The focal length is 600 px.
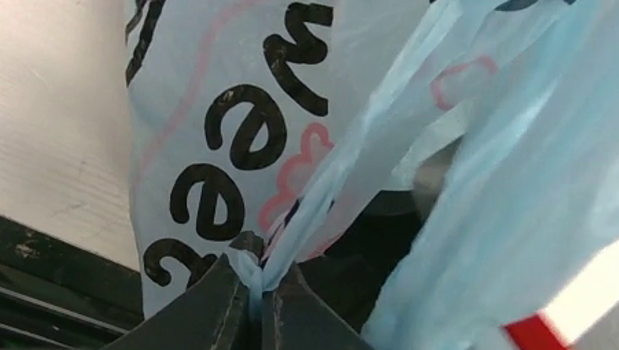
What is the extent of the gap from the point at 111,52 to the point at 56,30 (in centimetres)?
2.4

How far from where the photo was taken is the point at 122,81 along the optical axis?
26.2 centimetres

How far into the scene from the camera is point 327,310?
9.5cm

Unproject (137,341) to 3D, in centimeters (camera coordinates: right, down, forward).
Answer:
(-2.4, 2.3, 8.2)

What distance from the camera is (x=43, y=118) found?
25.3 cm

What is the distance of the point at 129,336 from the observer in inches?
3.22

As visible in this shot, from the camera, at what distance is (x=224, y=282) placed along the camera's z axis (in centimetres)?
10.8

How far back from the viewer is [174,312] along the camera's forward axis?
9.2cm

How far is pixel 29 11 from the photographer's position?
23.9 cm

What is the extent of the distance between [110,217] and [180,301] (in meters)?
0.192

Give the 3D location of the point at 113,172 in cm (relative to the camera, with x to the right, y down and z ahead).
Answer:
(-9.1, -0.1, 27.1)

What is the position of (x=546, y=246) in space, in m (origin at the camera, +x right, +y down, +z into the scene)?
(0.039, 0.012, 0.099)

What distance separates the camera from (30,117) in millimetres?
250

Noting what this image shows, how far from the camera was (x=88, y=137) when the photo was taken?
0.262 m
